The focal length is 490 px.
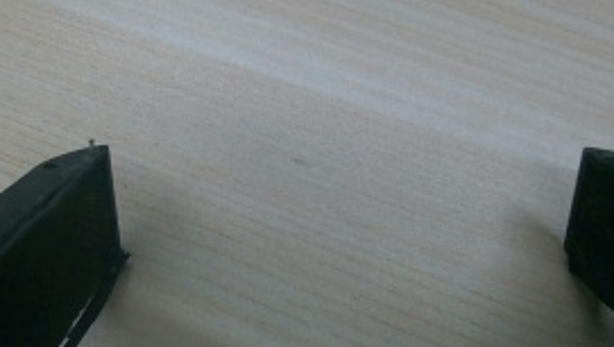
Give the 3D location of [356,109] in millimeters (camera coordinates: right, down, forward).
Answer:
(12, -15, 114)

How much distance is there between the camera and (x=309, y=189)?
0.106m

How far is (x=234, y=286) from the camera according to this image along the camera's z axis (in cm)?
9.8

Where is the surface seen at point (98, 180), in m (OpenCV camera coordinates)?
(-0.033, 0.001, 0.077)

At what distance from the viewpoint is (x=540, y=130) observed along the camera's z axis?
0.113 meters

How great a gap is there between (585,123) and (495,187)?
0.028 metres

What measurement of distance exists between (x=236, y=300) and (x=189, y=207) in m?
0.022

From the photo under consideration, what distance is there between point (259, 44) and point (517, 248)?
0.075m

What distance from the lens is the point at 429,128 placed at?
0.113 meters

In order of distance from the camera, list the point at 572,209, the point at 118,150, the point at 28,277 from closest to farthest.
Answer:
the point at 28,277, the point at 572,209, the point at 118,150

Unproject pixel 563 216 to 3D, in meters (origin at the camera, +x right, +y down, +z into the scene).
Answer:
(0.053, 0.009, 0.105)

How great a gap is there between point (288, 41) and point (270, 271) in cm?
5.7

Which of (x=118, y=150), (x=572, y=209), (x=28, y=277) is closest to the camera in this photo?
(x=28, y=277)

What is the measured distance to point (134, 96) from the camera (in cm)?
11.5

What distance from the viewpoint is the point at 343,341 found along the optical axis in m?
0.095

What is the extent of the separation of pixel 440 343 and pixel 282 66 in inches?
2.74

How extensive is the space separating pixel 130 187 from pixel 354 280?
5.1 centimetres

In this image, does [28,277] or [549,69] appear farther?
[549,69]

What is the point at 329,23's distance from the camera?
124 mm

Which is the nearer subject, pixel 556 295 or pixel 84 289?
pixel 84 289

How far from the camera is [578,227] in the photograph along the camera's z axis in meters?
0.085

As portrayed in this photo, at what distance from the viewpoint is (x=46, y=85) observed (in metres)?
0.116

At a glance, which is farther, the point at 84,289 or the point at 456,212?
the point at 456,212
